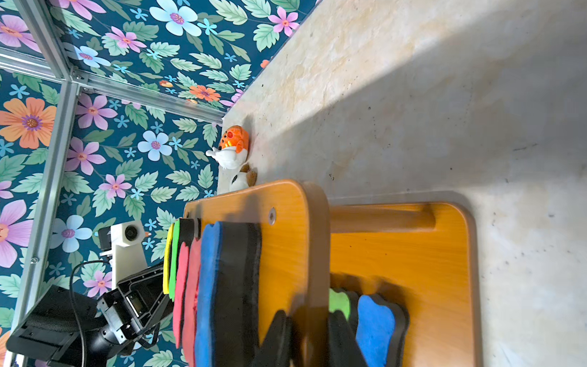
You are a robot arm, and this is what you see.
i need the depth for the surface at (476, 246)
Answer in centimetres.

16.2 centimetres

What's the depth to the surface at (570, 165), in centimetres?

13.1 centimetres

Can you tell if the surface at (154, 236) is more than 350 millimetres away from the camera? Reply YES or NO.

YES

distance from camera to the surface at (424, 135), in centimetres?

20.7 centimetres

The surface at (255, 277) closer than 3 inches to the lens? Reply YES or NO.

NO

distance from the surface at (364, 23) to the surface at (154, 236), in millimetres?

774 millimetres

